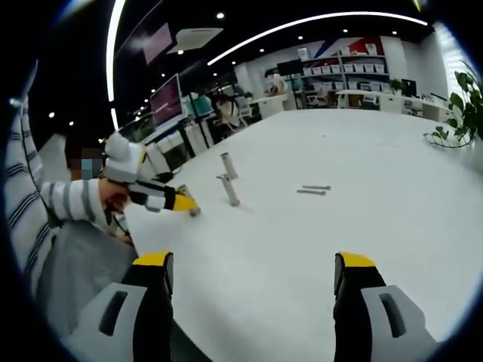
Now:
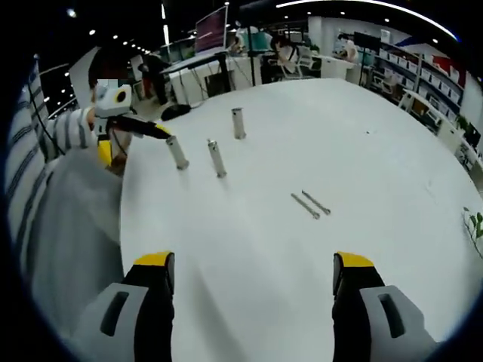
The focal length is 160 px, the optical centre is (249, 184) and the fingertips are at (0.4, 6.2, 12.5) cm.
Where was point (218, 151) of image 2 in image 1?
[230, 182]
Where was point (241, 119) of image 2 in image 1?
[230, 161]
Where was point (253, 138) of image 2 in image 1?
[244, 174]
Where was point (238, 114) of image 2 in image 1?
[227, 157]
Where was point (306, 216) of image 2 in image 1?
[315, 198]
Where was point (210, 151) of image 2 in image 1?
[224, 183]
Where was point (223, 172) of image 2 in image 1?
[237, 200]
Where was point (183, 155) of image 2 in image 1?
[195, 203]
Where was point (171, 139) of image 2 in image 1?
[183, 190]
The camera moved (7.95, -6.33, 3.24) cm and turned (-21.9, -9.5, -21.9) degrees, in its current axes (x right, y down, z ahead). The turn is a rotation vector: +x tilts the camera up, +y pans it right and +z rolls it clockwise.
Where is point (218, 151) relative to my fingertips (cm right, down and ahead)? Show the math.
In image 1: (230, 182)
Lens distortion: small
With the camera's turn undone = (230, 182) rotated by (21.9, 9.5, 21.9) degrees = (270, 116)
Parallax in x = 270 - 218 = 52 px
Pixels from centre = 270 - 249 = 21 px
Depth = (focal length · move right - pixels from centre · move ahead) / parallax = (160 · 7.95 - 21 · 3.24) / 52 = (1272 - 68.04) / 52 = 1203.96 / 52 = 23.2 cm
Right of the camera = (x - centre x) · depth / focal length = (218 - 249) · 23.2 / 160 = -4.5 cm
Down from the camera = (y - centre y) · depth / focal length = (151 - 184) · 23.2 / 160 = -4.8 cm
Offset = (right, down, depth) - fingertips = (-4.5, -4.8, 23.2) - (0.4, 6.2, 12.5) = (-4.9, -11.0, 10.7) cm
Between the fingers? no
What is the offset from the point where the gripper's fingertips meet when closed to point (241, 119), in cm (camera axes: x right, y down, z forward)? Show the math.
In image 1: (230, 161)
Lens distortion: small
With the camera's turn undone = (230, 161) rotated by (21.9, 9.5, 21.9) degrees = (280, 92)
Parallax in x = 280 - 241 = 39 px
Pixels from centre = 280 - 249 = 31 px
Depth = (focal length · move right - pixels from centre · move ahead) / parallax = (160 · 7.95 - 31 · 3.24) / 39 = (1272 - 100.44) / 39 = 1171.56 / 39 = 30.0 cm
Right of the camera ≈ -1.6 cm
Down from the camera ≈ -12.9 cm
Offset = (right, down, depth) - fingertips = (-1.6, -12.9, 30.0) - (0.4, 6.2, 12.5) = (-2.0, -19.1, 17.5) cm
Between the fingers? no
